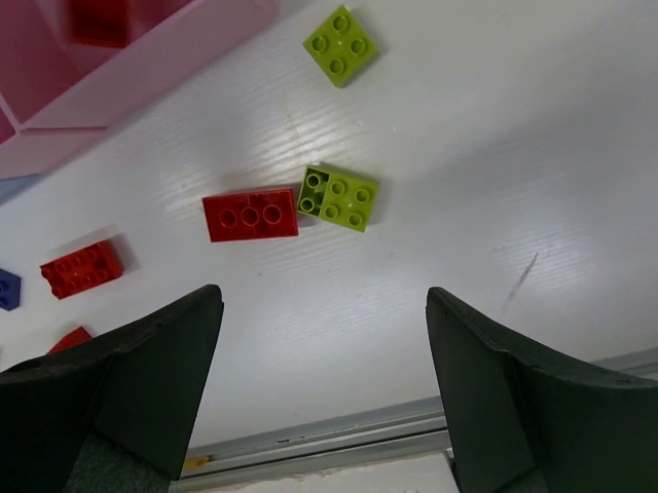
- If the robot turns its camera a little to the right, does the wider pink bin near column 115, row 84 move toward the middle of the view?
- No.
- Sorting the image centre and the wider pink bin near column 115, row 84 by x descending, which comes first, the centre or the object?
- The centre.
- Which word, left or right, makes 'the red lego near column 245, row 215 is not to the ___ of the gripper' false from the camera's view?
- Left.
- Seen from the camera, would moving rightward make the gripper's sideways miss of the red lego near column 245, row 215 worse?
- Yes.
